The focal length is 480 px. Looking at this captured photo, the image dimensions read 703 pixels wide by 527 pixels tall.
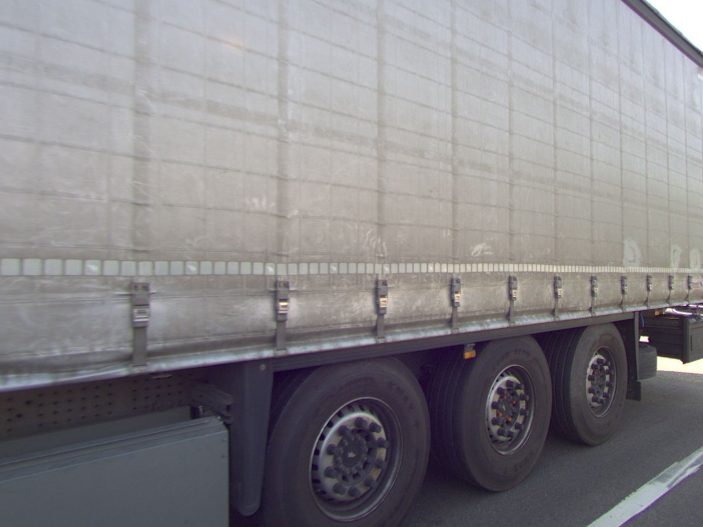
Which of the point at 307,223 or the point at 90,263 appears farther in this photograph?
the point at 307,223

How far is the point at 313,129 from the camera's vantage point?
2.18 m

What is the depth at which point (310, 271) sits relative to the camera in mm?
2196

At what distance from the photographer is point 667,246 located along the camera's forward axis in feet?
15.0

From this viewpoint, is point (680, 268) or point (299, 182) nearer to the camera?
point (299, 182)

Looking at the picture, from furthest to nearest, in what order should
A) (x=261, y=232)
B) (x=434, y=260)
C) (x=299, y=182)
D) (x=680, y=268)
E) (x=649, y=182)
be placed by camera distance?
1. (x=680, y=268)
2. (x=649, y=182)
3. (x=434, y=260)
4. (x=299, y=182)
5. (x=261, y=232)

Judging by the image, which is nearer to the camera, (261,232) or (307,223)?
(261,232)

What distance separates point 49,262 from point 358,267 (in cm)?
122

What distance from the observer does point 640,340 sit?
17.1 ft

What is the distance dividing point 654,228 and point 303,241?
387cm

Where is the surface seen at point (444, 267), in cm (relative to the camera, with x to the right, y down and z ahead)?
(51, 2, 255)

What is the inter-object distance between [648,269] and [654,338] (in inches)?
68.5

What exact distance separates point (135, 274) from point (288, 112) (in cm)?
90

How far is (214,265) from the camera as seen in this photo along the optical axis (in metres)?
1.94

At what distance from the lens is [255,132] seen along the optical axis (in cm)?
205

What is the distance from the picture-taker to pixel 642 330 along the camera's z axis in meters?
5.39

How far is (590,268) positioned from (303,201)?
2.61 meters

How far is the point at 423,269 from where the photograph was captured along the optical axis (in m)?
2.51

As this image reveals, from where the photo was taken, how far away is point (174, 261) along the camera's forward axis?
5.84 ft

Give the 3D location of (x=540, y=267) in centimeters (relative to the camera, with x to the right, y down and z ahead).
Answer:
(127, 2, 312)

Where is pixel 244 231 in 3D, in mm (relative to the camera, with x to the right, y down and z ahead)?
(-432, -127, 1980)

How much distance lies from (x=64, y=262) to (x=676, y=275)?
521 cm

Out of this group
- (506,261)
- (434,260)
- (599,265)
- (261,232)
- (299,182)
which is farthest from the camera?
(599,265)
